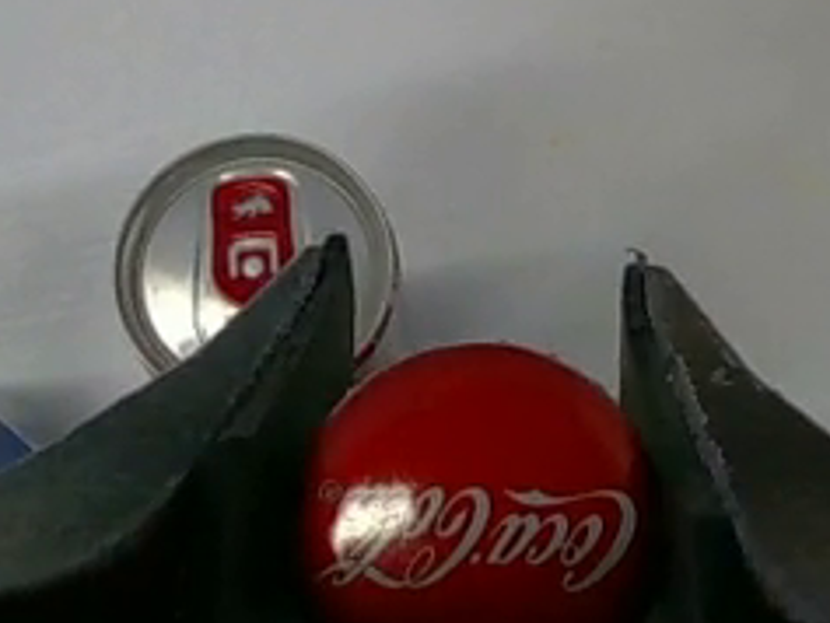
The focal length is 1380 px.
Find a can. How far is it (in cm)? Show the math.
Pixel: (211, 232)
Edges: (118, 259), (398, 245)
Apparent span = √((398 − 118)² + (259 − 245)²) = 280 px
Physical span ≈ 5.1 cm
Distance from the camera = focal length × physical span ÷ apparent span = 1380 × 5.1 ÷ 280 = 25.1 cm
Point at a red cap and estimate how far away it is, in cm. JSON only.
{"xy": [474, 537], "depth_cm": 9.1}
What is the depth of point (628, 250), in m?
0.39
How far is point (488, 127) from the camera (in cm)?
40.2
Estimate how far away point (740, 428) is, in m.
0.10
